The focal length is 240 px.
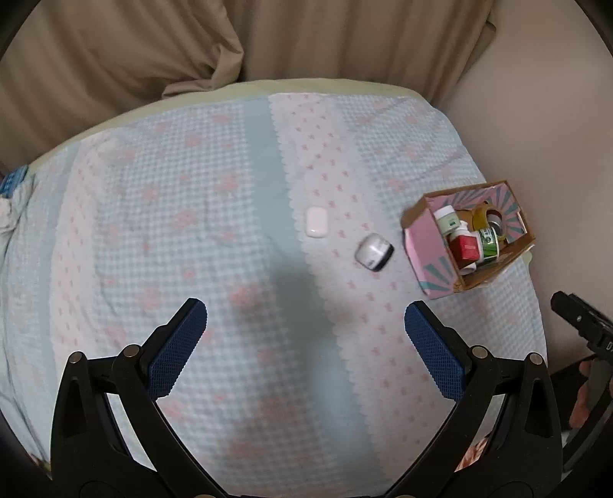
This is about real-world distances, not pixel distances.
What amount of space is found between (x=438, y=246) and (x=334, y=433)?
1.188ft

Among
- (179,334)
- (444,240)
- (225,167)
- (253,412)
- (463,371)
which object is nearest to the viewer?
(463,371)

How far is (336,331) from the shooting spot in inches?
14.51

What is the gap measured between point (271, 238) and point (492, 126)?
2.877ft

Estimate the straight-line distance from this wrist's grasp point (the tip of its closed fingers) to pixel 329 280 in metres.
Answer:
0.28

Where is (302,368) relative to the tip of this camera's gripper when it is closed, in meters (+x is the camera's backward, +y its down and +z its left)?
(-0.205, 0.169, 0.004)

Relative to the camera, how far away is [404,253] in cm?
44.7

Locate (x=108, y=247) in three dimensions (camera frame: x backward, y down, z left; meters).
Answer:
(-0.359, 0.015, 0.407)

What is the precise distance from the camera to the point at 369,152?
1.799 ft

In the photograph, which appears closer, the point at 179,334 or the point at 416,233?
the point at 179,334

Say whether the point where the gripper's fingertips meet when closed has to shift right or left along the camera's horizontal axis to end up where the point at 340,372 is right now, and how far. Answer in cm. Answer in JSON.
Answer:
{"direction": "right", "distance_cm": 5.8}

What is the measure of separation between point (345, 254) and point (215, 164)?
34.3cm

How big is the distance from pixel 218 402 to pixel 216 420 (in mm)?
34

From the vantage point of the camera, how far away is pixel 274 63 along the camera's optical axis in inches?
21.25

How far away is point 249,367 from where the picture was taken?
0.32 meters

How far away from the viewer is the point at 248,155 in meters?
0.50

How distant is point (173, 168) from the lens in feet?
1.52

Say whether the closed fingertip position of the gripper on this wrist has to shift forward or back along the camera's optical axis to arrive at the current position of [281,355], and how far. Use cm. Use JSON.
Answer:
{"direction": "forward", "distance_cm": 21.0}

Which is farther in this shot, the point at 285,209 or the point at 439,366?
the point at 285,209

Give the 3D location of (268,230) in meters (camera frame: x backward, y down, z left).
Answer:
(-0.432, -0.019, 0.067)

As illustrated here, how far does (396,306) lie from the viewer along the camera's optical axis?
1.311 feet

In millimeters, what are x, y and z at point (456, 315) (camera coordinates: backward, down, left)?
(-399, 156, -315)

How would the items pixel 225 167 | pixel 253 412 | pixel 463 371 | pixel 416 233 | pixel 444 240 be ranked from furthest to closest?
1. pixel 225 167
2. pixel 416 233
3. pixel 444 240
4. pixel 253 412
5. pixel 463 371

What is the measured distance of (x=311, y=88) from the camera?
621mm

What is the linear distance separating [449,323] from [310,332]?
28.8cm

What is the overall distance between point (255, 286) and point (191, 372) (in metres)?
0.18
